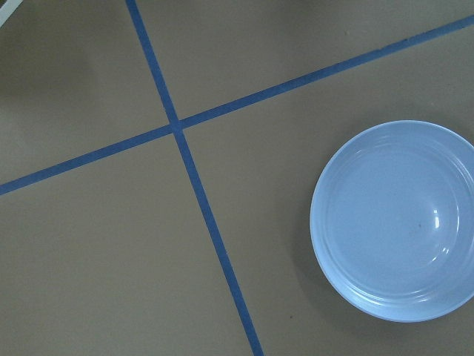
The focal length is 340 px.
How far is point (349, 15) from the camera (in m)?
0.371
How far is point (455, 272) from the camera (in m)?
0.349
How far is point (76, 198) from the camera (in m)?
0.345
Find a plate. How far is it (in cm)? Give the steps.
Pixel: (392, 216)
Edges: (392, 122), (392, 320)
Span in the image = 320 - 122 = 198 px
Actual span ≈ 19.8 cm
Depth = focal length × actual span / span in the image = 340 × 19.8 / 198 = 34.0 cm
